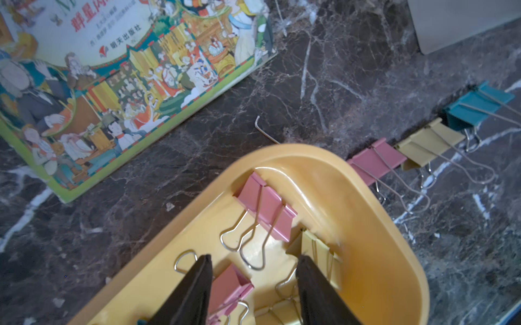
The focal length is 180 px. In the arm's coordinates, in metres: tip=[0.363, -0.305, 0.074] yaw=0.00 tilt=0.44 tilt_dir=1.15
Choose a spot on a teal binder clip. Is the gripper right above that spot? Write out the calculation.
Teal binder clip: at (460, 113)
Going straight down, the gripper lands at: (241, 223)
Gap right in the picture ≈ 0.203 m
Gap up in the picture ≈ 0.086 m
Picture right, in the arm's axes = (cos(yaw), sin(yaw)) = (cos(0.00), sin(0.00)) = (1.000, 0.000)
Picture up, in the arm's axes = (-sin(yaw), cos(yaw)) = (0.000, 1.000)
Move = gap right × picture right + gap up × picture up = 0.203 × (1.000, 0.000) + 0.086 × (0.000, 1.000) = (0.203, 0.086) m
New position = tip + move = (0.363, -0.305) + (0.203, 0.086) = (0.566, -0.219) m
Distance to move = √(0.203² + 0.086²) = 0.220 m
Lined up (within 0.02 m)? 0.220 ≥ 0.02, so no
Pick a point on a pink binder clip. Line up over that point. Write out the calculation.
Pink binder clip: at (380, 158)
Going straight down, the gripper lands at: (241, 223)
Gap right in the picture ≈ 0.118 m
Gap up in the picture ≈ 0.048 m
Picture right, in the arm's axes = (cos(yaw), sin(yaw)) = (cos(0.00), sin(0.00)) = (1.000, 0.000)
Picture up, in the arm's axes = (-sin(yaw), cos(yaw)) = (0.000, 1.000)
Move = gap right × picture right + gap up × picture up = 0.118 × (1.000, 0.000) + 0.048 × (0.000, 1.000) = (0.118, 0.048) m
New position = tip + move = (0.363, -0.305) + (0.118, 0.048) = (0.481, -0.257) m
Distance to move = √(0.118² + 0.048²) = 0.127 m
Already lined up (within 0.02 m)? 0.127 ≥ 0.02, so no
